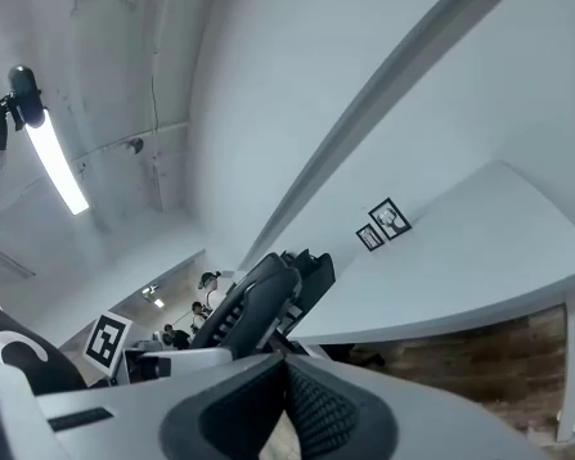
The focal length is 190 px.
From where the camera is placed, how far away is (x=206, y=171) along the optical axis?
2367 millimetres

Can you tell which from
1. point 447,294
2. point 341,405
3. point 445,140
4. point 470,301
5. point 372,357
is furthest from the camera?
point 372,357

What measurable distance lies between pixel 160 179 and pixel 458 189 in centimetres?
328.5

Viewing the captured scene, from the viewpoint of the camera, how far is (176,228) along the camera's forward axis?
3.15m

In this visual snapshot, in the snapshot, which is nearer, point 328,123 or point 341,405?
point 341,405

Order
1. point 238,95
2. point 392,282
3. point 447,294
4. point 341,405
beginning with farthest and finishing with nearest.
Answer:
point 238,95 → point 392,282 → point 447,294 → point 341,405

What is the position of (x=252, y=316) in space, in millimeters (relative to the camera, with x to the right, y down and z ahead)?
(-35, 84, 178)

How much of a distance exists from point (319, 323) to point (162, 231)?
3215mm

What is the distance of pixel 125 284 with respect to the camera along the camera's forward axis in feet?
7.62

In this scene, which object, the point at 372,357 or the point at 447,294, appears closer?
the point at 447,294

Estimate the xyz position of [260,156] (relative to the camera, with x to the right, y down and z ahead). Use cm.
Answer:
(-23.0, -63.2, 164.2)

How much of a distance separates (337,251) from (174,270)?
8.466 feet

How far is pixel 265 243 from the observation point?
2478mm

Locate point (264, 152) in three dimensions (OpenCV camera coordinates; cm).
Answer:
(-19.2, -64.7, 159.6)

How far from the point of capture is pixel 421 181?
1.03 meters

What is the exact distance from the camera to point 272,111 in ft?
4.48

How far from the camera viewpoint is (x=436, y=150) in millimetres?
905

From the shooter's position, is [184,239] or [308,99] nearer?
[308,99]

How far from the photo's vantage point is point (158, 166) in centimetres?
237.4

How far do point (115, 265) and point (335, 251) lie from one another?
312.5 centimetres

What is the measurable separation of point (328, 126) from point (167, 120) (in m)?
1.88

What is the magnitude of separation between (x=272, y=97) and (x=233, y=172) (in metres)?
0.90

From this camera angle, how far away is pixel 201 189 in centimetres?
268.5
